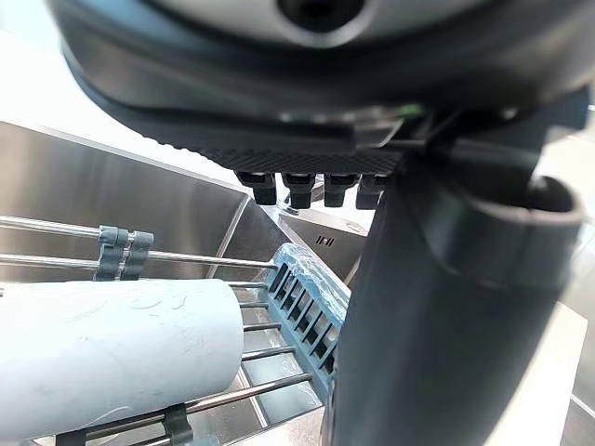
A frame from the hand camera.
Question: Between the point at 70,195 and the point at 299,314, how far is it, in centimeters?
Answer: 29.4

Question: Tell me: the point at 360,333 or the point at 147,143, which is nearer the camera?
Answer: point at 360,333

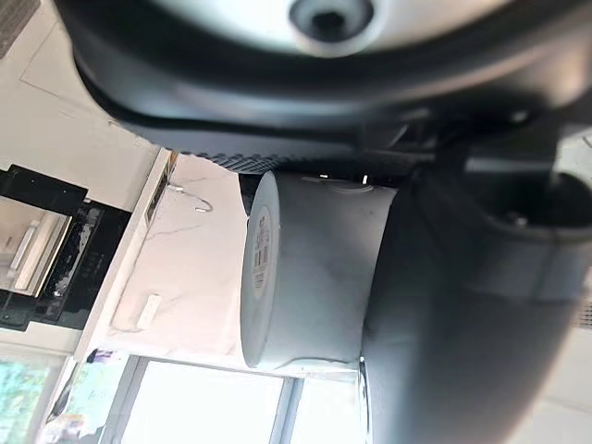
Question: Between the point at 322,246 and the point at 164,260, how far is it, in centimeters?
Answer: 154.4

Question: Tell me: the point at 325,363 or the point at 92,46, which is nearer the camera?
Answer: point at 92,46

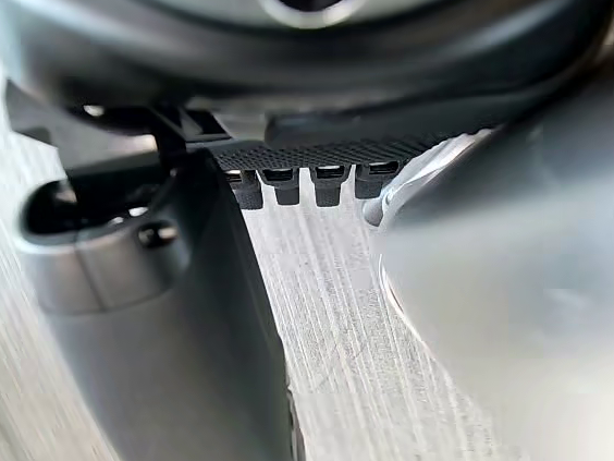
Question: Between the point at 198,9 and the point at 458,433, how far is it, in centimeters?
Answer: 74.8

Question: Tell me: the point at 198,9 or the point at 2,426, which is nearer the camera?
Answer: point at 198,9

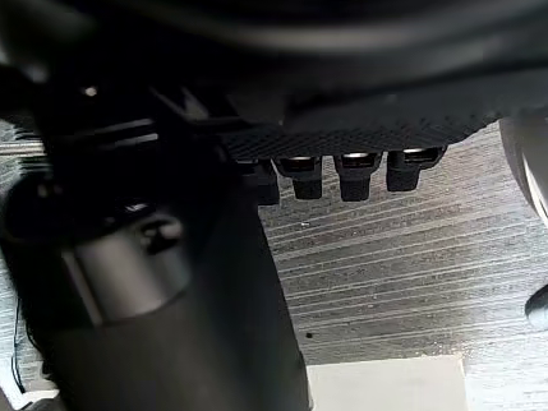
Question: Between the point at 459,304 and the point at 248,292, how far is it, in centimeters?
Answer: 59.3

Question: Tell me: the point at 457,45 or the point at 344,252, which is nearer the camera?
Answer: point at 457,45

